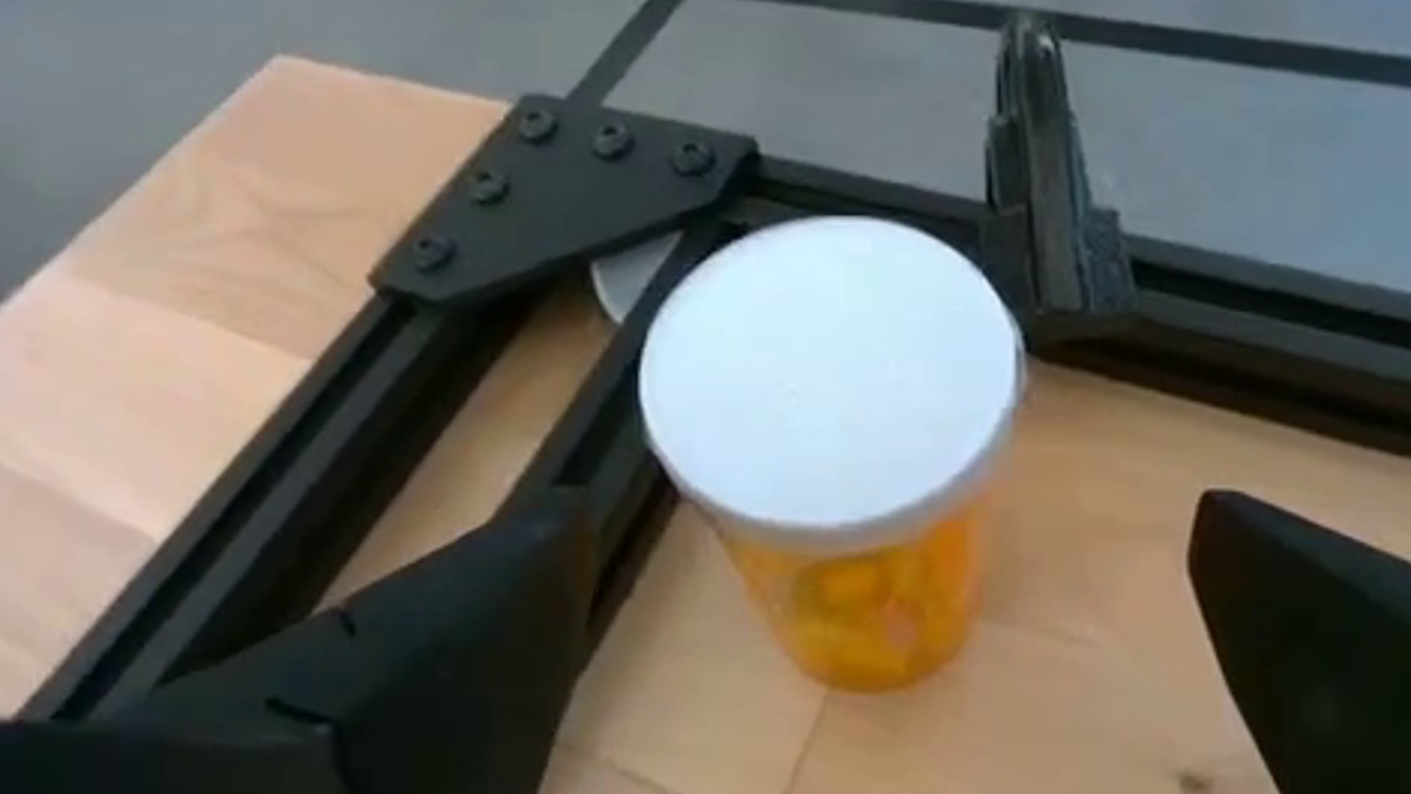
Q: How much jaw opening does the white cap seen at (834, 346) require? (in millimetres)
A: 46 millimeters.
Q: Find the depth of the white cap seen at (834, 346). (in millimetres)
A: 119 millimeters.
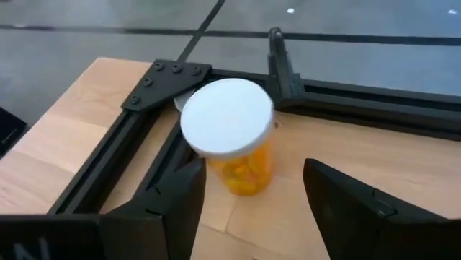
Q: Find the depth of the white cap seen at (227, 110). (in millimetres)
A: 115 millimeters.
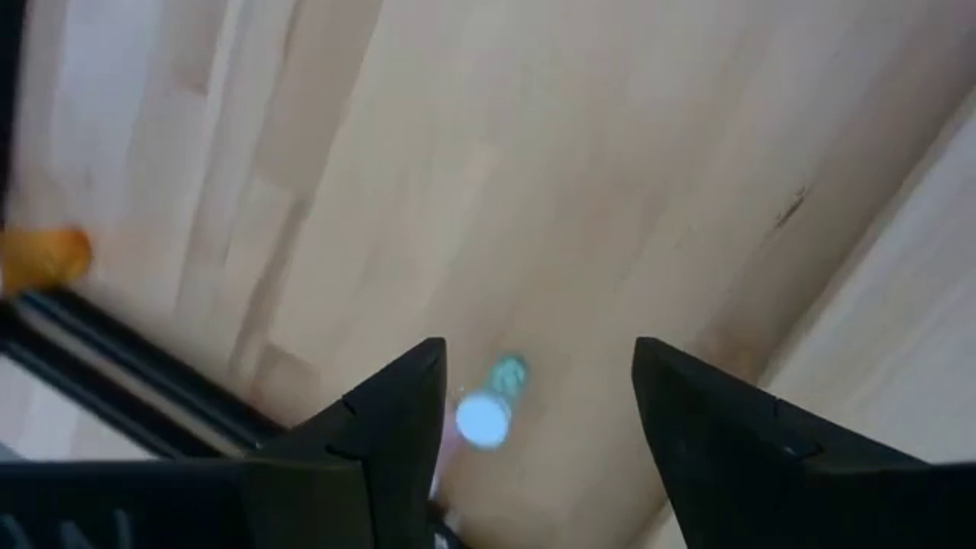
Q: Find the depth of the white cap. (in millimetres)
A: 243 millimeters.
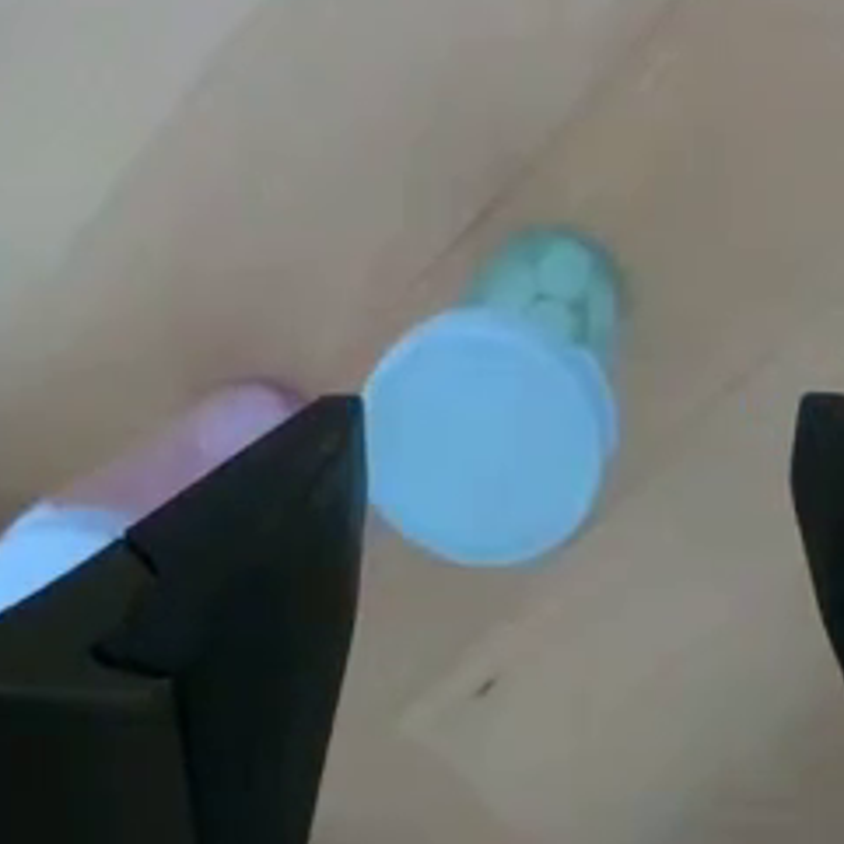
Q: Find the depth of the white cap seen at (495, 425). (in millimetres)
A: 117 millimeters.
